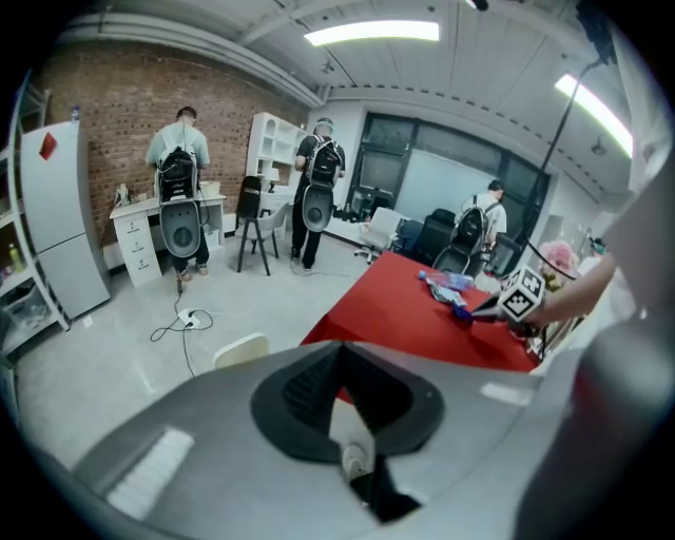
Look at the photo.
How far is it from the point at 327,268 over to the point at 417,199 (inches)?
roughly 81.3 in
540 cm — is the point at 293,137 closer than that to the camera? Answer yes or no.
yes
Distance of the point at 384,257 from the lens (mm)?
Around 729 mm.
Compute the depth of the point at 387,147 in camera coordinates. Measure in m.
Roughly 2.536 m from the viewpoint.
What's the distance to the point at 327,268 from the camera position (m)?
Roughly 2.106 m.
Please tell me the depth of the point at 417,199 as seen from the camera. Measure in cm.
Around 265.1 cm.
